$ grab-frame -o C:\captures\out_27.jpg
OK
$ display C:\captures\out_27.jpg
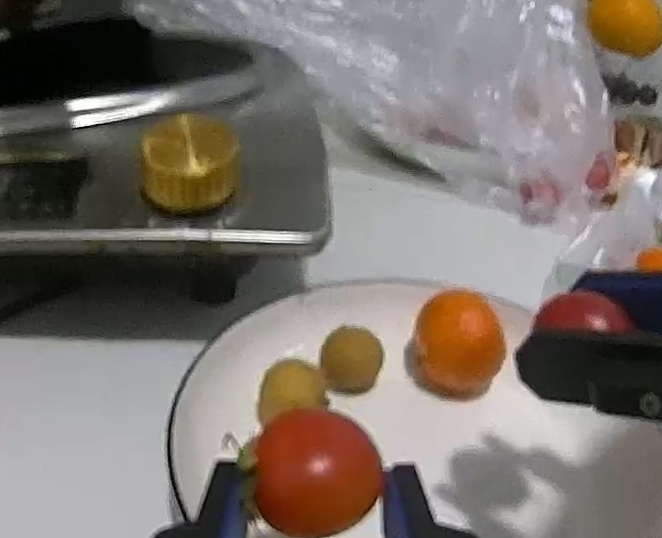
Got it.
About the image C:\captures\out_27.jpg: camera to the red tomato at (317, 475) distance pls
0.104 metres
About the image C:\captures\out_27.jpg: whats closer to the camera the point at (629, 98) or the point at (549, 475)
the point at (549, 475)
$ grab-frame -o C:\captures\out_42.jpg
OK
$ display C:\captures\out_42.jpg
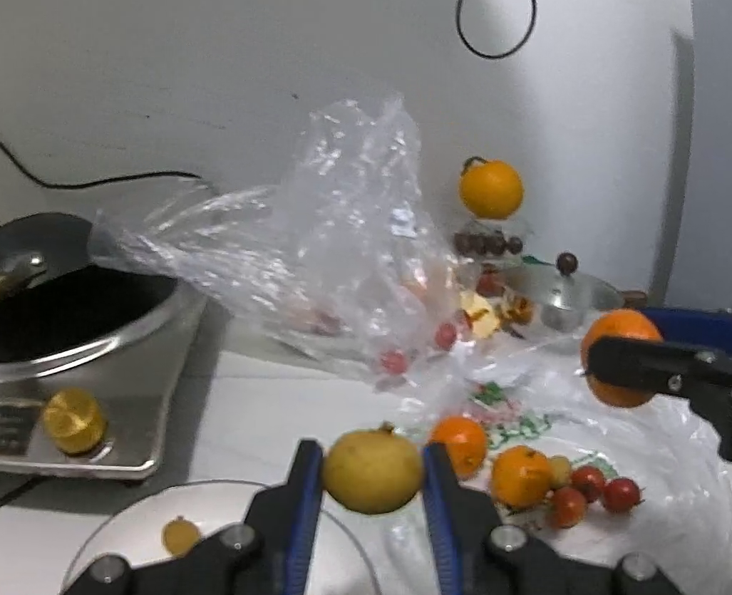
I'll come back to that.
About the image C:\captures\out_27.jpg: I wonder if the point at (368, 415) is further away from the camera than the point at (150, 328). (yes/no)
no
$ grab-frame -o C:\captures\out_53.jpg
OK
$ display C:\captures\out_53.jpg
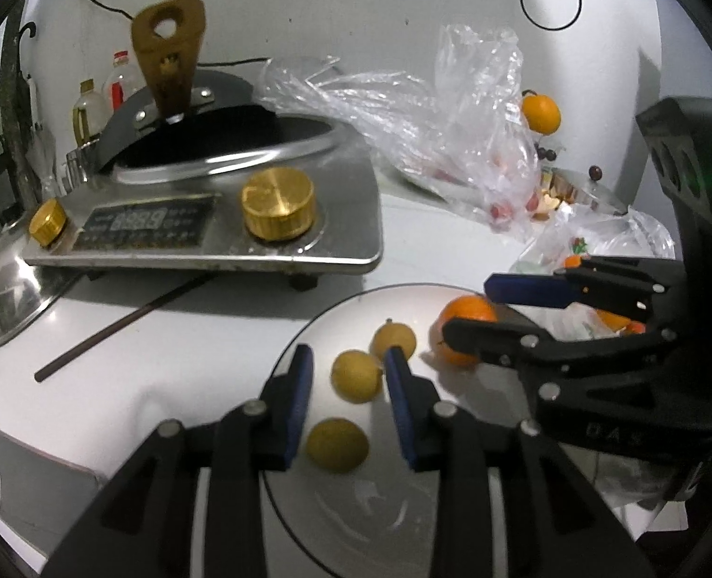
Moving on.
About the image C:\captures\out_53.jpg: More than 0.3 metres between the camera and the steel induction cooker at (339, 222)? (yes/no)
no
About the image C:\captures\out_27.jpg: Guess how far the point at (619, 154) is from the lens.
0.583 metres
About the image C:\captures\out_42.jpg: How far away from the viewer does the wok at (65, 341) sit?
0.294 metres
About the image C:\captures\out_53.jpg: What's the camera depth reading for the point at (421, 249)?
0.274 metres
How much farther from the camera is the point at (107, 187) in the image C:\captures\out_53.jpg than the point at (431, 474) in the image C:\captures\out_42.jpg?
0.077 metres
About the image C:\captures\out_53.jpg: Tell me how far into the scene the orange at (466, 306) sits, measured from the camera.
0.151 metres
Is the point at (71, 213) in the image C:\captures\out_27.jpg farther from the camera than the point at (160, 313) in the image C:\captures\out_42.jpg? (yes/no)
no
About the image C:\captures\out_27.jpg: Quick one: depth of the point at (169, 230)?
0.218 metres
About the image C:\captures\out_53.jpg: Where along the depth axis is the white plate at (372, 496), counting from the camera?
0.105 metres
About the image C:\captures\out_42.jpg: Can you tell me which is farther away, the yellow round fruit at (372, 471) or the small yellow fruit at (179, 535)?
the small yellow fruit
